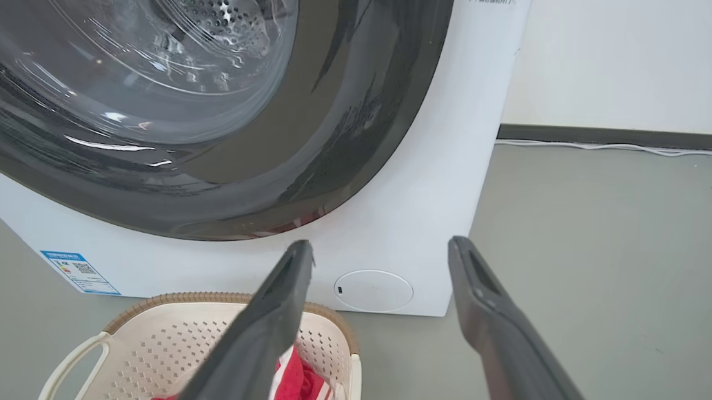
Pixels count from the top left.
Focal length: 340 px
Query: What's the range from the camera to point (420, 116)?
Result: 291 mm
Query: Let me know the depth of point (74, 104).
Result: 353 mm
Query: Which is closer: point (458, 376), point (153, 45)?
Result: Point (153, 45)
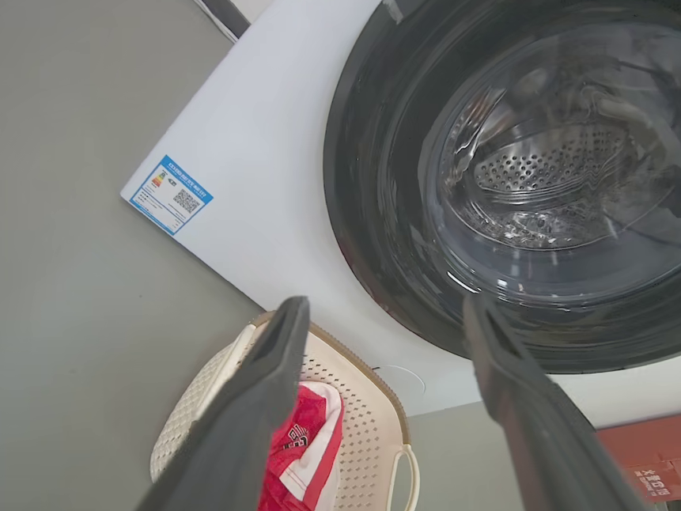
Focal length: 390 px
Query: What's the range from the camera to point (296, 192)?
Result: 496 mm
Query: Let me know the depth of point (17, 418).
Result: 394 mm
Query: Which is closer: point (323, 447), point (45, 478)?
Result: Point (45, 478)
